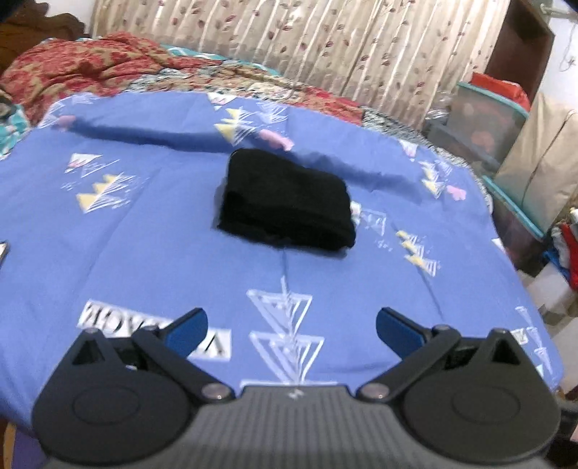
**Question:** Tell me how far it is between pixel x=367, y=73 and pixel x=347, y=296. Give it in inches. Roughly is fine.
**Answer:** Around 51in.

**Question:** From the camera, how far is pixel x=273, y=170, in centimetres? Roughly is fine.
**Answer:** Around 41cm.

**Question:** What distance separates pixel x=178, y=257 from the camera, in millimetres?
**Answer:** Around 316mm.

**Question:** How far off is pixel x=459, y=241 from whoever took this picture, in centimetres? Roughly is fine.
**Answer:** Around 62cm.

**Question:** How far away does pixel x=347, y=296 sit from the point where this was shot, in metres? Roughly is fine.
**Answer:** Around 0.35m.

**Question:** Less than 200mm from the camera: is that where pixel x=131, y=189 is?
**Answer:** No.

